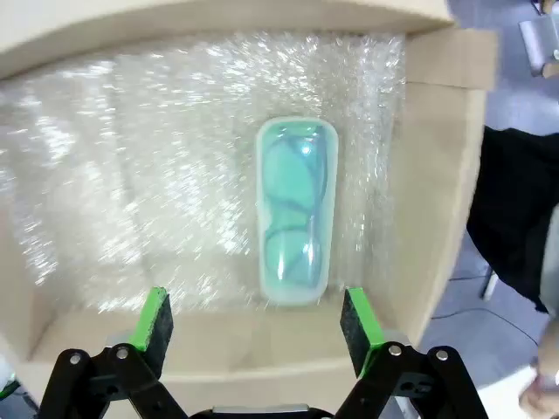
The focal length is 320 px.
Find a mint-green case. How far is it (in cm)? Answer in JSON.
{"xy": [295, 209], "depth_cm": 23.7}
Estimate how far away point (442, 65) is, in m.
0.161
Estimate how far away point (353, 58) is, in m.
0.210
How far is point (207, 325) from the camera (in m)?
0.269
